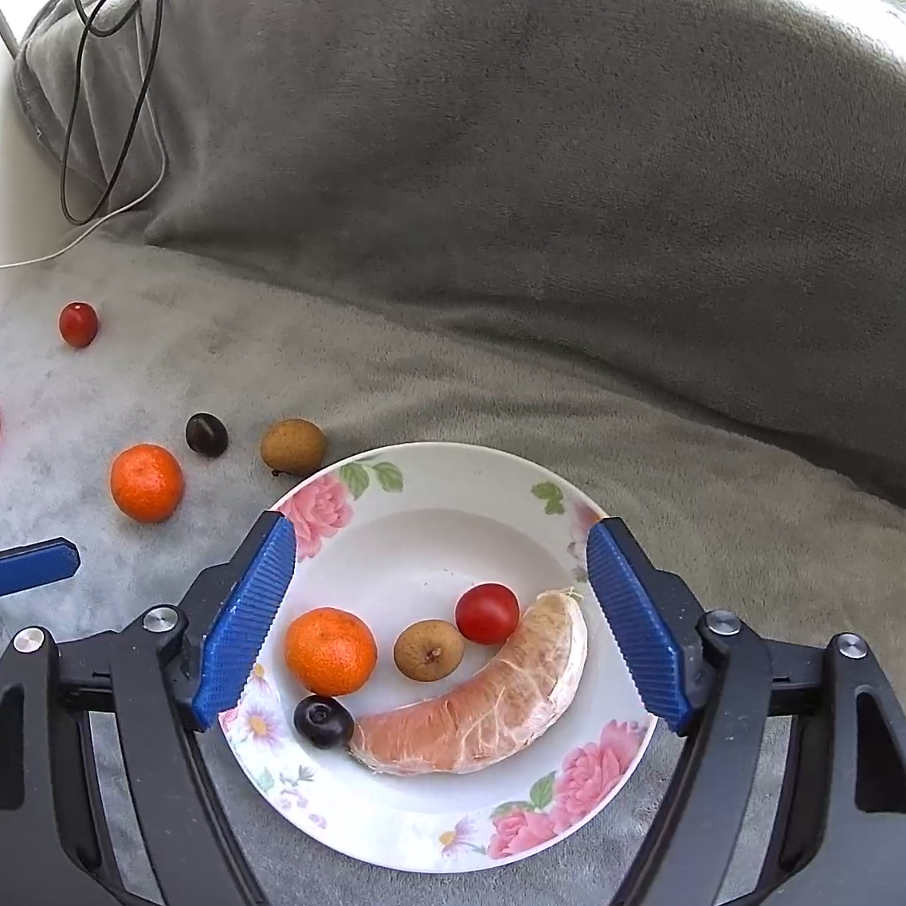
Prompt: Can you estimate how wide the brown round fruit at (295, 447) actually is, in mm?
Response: 31 millimetres wide.

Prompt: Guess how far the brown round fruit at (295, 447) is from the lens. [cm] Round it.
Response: The depth is 21 centimetres.

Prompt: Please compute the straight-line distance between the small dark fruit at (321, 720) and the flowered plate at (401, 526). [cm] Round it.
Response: 9 centimetres

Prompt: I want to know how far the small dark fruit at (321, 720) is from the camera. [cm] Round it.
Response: About 15 centimetres from the camera.

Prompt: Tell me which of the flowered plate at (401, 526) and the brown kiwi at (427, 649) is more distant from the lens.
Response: Farther: the flowered plate

